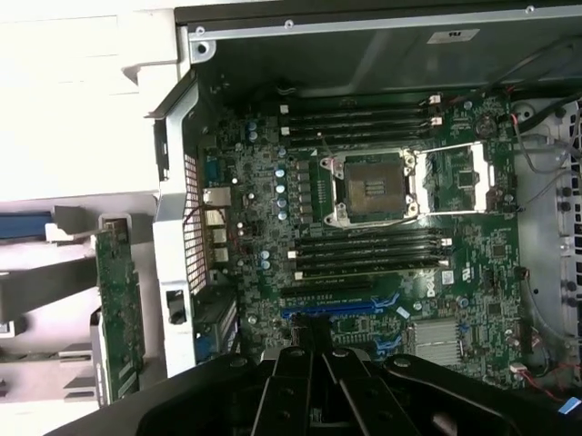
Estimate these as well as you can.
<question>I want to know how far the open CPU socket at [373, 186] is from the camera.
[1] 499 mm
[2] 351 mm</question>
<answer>2</answer>
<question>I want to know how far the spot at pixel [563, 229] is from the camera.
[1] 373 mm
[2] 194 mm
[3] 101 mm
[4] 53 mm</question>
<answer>1</answer>
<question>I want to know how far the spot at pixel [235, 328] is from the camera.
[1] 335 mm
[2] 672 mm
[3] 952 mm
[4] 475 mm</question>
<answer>1</answer>
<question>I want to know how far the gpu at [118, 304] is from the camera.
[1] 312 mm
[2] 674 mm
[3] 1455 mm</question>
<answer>1</answer>
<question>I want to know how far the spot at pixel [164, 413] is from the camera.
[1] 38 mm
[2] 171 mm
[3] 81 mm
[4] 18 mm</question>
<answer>3</answer>
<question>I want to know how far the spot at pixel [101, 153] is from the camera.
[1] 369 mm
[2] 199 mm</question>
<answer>1</answer>
